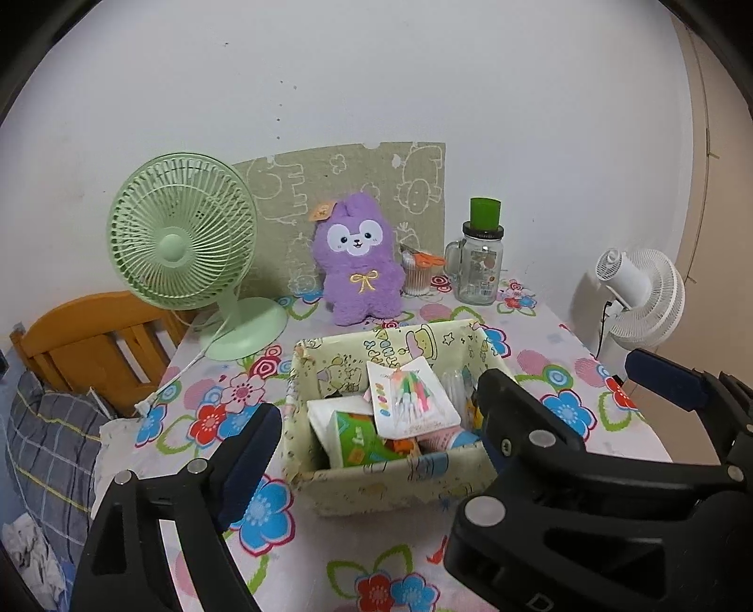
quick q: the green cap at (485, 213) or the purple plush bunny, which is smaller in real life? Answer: the green cap
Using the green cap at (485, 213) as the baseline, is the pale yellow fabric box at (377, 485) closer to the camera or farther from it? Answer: closer
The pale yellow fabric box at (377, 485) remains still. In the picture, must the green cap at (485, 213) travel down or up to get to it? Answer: down
